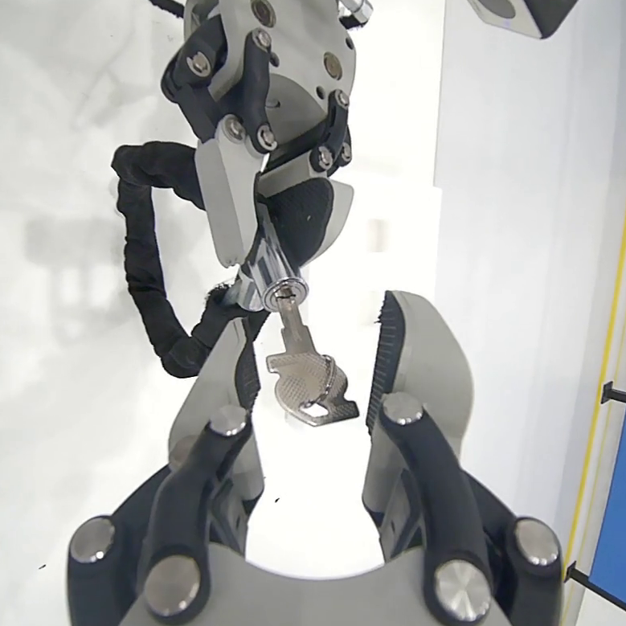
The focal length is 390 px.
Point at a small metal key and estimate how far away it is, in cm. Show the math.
Position in the image: (309, 386)
Endpoints: (276, 385), (323, 354)
Size in pixels = √((323 − 276)² + (385 − 354)²) = 56 px
Actual size ≈ 1.9 cm
Distance = focal length × actual size / size in pixels = 390 × 1.9 / 56 = 13.2 cm
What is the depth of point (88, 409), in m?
0.359
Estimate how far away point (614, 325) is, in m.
2.520
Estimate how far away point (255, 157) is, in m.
0.153
